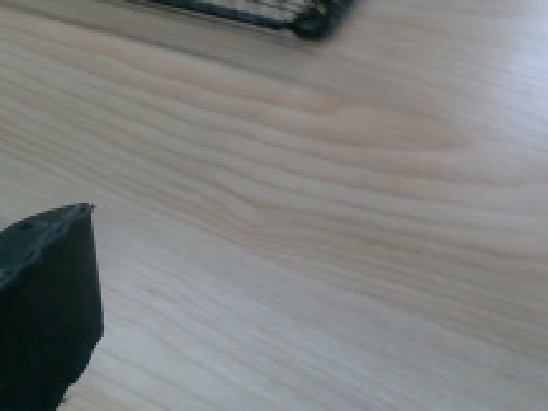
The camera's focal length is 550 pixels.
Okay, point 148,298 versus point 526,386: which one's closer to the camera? Point 526,386.
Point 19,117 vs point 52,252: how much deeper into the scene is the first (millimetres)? 166 mm.
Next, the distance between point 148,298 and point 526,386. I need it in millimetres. 116 mm.
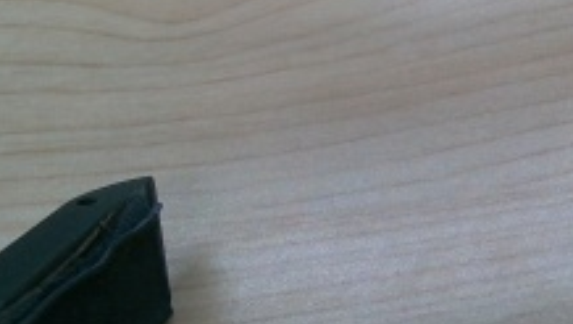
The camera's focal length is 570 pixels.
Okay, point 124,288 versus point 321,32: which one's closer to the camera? Point 124,288.
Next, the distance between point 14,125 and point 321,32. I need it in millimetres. 65 mm.
